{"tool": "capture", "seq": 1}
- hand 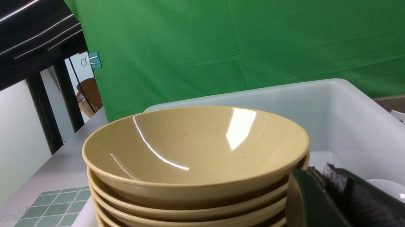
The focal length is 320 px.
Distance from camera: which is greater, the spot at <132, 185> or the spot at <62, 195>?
the spot at <62, 195>
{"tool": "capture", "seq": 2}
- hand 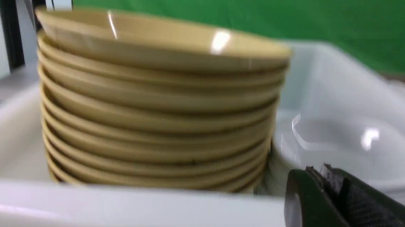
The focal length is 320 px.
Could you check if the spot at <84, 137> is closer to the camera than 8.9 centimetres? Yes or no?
no
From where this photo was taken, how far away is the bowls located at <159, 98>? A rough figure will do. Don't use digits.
nineteen centimetres
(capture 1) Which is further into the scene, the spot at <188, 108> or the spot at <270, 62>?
the spot at <270, 62>
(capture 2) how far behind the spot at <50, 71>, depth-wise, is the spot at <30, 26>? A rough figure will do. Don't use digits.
eighty-four centimetres
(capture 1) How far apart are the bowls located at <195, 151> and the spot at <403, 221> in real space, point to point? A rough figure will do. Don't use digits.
thirty-one centimetres
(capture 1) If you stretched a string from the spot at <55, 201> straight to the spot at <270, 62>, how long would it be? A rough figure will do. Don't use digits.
fifty-one centimetres
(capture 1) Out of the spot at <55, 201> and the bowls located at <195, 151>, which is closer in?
the bowls located at <195, 151>
